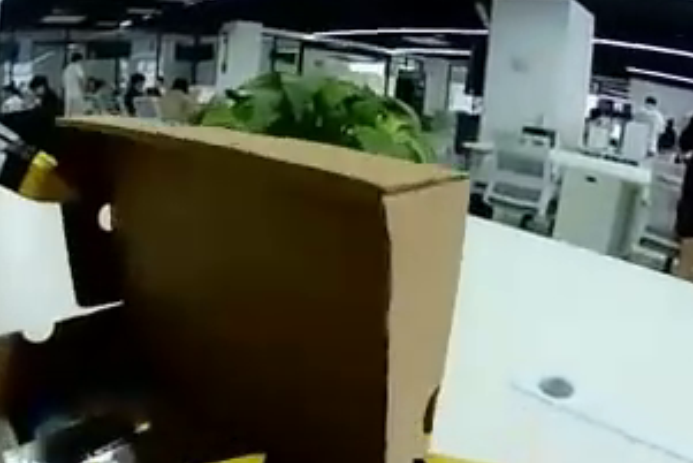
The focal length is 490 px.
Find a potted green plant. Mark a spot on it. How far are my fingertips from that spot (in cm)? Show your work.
Where the fingertips would meet: pixel (382, 445), depth ≈ 12.8 cm
Potted green plant: pixel (307, 107), depth ≈ 63.1 cm
Ahead = object depth − fingertip depth = 63.1 − 12.8 = 50.3 cm
Right of the fingertips ≈ -5.7 cm
Down from the fingertips ≈ -24.3 cm
Total distance = √(ahead² + right² + down²) = √(50.3² + (-5.7)² + (-24.3)²) = 56.2 cm
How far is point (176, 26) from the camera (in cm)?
566.1
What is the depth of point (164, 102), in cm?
519.1
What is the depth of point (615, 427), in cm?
38.7
